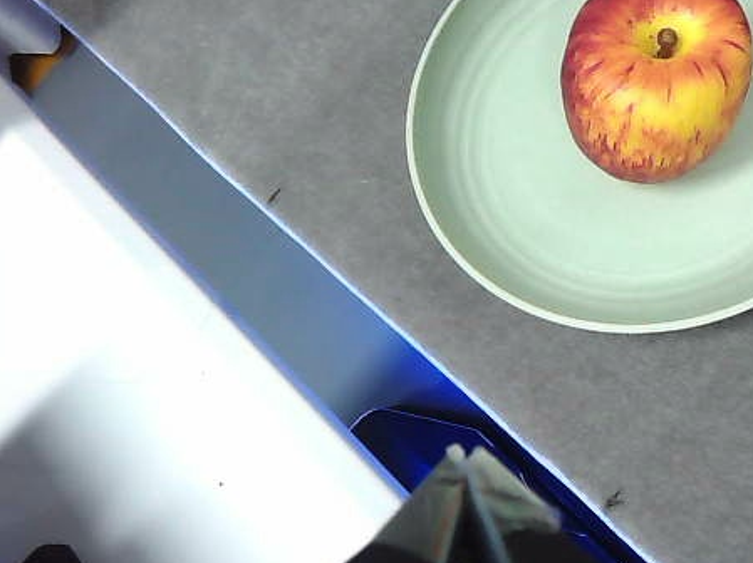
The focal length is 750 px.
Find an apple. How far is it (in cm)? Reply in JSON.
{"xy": [658, 61], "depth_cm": 26.4}
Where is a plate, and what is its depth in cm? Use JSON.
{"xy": [591, 250], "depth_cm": 32.2}
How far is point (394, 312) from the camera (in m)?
0.343
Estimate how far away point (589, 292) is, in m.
0.317
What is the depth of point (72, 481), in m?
0.378
